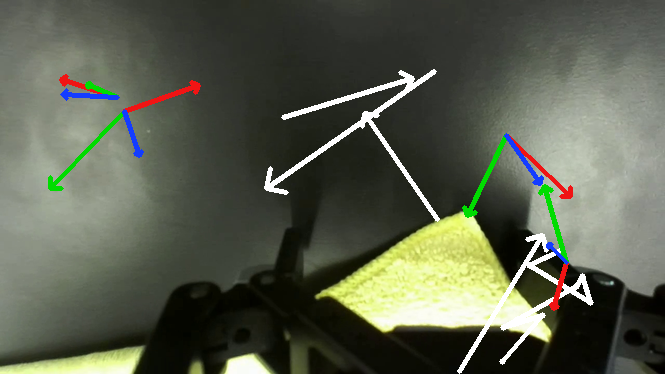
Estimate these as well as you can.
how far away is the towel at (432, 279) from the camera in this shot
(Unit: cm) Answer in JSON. {"answer_cm": 16.3}
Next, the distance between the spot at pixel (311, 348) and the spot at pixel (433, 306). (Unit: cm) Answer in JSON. {"answer_cm": 8.7}
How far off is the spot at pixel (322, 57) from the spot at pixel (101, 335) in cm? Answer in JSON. {"answer_cm": 17.5}
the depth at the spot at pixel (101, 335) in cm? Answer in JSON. {"answer_cm": 19.3}
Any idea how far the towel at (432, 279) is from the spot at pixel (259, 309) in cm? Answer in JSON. {"answer_cm": 8.3}
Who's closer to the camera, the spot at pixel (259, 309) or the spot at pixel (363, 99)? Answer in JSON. {"answer": "spot at pixel (259, 309)"}
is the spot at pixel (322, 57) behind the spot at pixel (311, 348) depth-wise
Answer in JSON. {"answer": true}
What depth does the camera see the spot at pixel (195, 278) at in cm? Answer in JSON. {"answer_cm": 18.0}
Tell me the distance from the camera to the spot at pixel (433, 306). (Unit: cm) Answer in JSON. {"answer_cm": 16.4}
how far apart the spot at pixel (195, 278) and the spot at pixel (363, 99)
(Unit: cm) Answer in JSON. {"answer_cm": 11.3}
